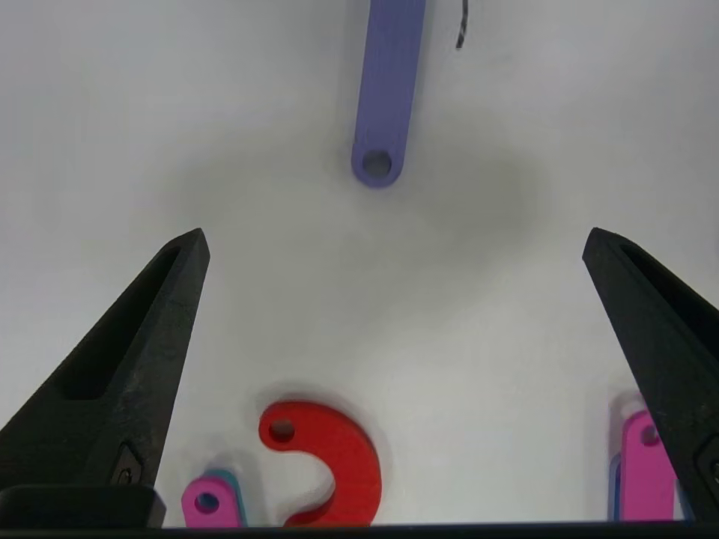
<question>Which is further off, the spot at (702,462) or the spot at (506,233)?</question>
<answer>The spot at (506,233).</answer>
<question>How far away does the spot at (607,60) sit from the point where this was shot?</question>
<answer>About 6.6 in.</answer>
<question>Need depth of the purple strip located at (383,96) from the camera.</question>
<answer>About 6.4 in.</answer>
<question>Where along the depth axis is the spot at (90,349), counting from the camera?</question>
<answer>About 3.3 in.</answer>
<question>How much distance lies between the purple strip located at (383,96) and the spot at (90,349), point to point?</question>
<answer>About 4.7 in.</answer>
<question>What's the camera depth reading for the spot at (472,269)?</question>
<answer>About 7.1 in.</answer>
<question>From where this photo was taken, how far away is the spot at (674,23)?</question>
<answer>About 6.5 in.</answer>
